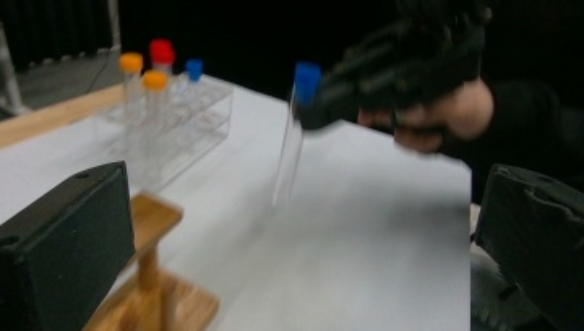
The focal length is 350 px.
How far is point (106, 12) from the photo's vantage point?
234.8 cm

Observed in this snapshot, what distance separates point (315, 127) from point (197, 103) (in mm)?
212

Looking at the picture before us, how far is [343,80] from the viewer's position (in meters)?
0.268

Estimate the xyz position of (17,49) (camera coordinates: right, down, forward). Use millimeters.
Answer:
(-1589, -671, 1922)

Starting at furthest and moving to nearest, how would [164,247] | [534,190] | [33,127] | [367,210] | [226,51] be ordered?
[226,51]
[33,127]
[367,210]
[164,247]
[534,190]

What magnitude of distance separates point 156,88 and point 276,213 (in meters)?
0.172

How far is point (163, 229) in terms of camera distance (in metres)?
0.211

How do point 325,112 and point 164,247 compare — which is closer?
point 325,112

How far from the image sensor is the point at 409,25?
0.891 ft

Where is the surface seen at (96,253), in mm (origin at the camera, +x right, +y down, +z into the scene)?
(-41, 19, 71)

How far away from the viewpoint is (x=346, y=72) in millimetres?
268

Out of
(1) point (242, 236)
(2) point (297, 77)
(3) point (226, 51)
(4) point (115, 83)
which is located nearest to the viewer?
(2) point (297, 77)

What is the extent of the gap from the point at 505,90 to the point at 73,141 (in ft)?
1.534

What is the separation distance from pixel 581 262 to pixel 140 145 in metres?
0.356

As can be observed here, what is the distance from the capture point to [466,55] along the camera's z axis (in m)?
0.236

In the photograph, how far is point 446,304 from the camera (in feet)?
1.025

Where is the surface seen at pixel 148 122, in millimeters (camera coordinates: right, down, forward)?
(-141, -42, 337)

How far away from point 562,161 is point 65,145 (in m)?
0.523

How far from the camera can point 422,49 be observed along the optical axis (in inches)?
9.94

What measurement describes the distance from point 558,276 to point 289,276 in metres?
0.252

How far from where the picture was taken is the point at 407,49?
26.4 centimetres

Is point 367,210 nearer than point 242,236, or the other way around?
point 242,236

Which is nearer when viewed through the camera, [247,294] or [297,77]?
[297,77]
